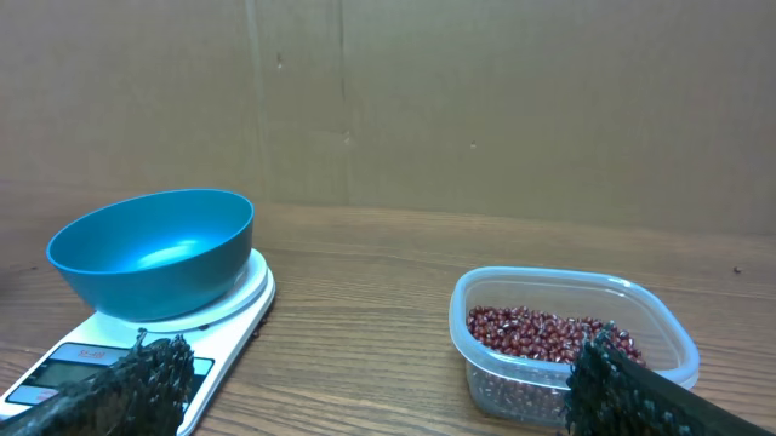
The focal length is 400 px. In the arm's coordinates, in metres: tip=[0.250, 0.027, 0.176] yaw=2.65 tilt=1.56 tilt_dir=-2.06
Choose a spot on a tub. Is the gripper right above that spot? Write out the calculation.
Tub: pixel (666, 326)
Spot straight below the gripper: below the picture
Offset right in the picture: about 0.202 m
Offset up in the picture: about 0.151 m
Picture right, in the arm's axes = (cos(yaw), sin(yaw)) = (cos(2.65), sin(2.65)) = (-0.882, 0.472)
Picture up, in the arm's axes = (-sin(yaw), cos(yaw)) = (-0.472, -0.882)
Move = offset right * picture right + offset up * picture up = 0.202 * (-0.882, 0.472) + 0.151 * (-0.472, -0.882) = (-0.249, -0.038) m
Target = tip + move = (0.250, 0.027) + (-0.249, -0.038) = (0.001, -0.011) m
Length of the move = sqrt((-0.249)^2 + (-0.038)^2) = 0.252 m
Lined up (within 0.02 m)? 0.252 >= 0.02, so no
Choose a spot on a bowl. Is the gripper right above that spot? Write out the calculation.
Bowl: pixel (152, 256)
Spot straight below the gripper: below the picture
Offset right in the picture: about -0.248 m
Offset up in the picture: about 0.283 m
Picture right, in the arm's axes = (cos(yaw), sin(yaw)) = (cos(2.65), sin(2.65)) = (-0.882, 0.472)
Picture up, in the arm's axes = (-sin(yaw), cos(yaw)) = (-0.472, -0.882)
Move = offset right * picture right + offset up * picture up = -0.248 * (-0.882, 0.472) + 0.283 * (-0.472, -0.882) = (0.085, -0.367) m
Target = tip + move = (0.250, 0.027) + (0.085, -0.367) = (0.335, -0.340) m
Length of the move = sqrt(0.085^2 + (-0.367)^2) = 0.377 m
Lined up (within 0.02 m)? 0.377 >= 0.02, so no
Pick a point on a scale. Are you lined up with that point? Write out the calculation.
Scale: pixel (237, 308)
Spot straight below the gripper: below the picture
Offset right in the picture: about -0.136 m
Offset up in the picture: about 0.215 m
Picture right, in the arm's axes = (cos(yaw), sin(yaw)) = (cos(2.65), sin(2.65)) = (-0.882, 0.472)
Picture up, in the arm's axes = (-sin(yaw), cos(yaw)) = (-0.472, -0.882)
Move = offset right * picture right + offset up * picture up = -0.136 * (-0.882, 0.472) + 0.215 * (-0.472, -0.882) = (0.018, -0.254) m
Target = tip + move = (0.250, 0.027) + (0.018, -0.254) = (0.268, -0.227) m
Length of the move = sqrt(0.018^2 + (-0.254)^2) = 0.255 m
Lined up (within 0.02 m)? 0.255 >= 0.02, so no
